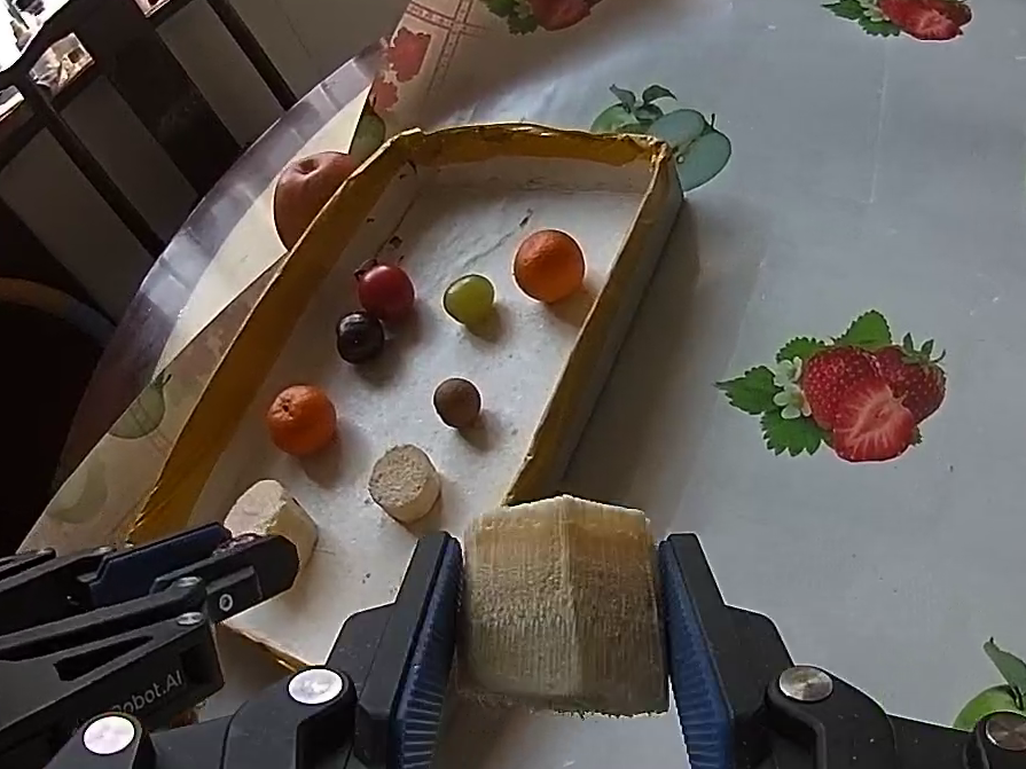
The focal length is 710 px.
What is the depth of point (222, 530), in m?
0.228
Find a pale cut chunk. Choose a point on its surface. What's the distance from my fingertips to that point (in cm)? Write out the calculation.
Where the fingertips would meet: pixel (560, 565), depth ~ 12.9 cm
Pale cut chunk: pixel (557, 609), depth ~ 10.2 cm
Forward = object depth - fingertip depth = 10.2 - 12.9 = -2.7 cm
Right of the fingertips ~ -0.1 cm
Down from the fingertips ~ -0.1 cm
Total distance = sqrt(forward**2 + right**2 + down**2) = sqrt((-2.7)**2 + (-0.1)**2 + (-0.1)**2) = 2.7 cm
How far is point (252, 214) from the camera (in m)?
0.611
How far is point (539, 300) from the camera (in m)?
0.343
